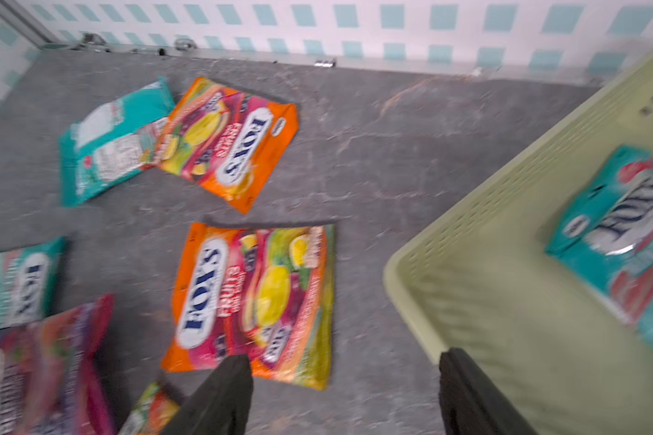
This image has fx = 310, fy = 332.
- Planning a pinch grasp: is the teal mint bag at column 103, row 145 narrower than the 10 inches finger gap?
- Yes.
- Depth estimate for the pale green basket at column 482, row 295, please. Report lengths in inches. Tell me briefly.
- It's 10.3 inches away.
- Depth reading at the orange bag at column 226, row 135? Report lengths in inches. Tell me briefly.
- Roughly 14.7 inches.
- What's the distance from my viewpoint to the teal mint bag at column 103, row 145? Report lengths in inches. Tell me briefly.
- Close to 15.9 inches.
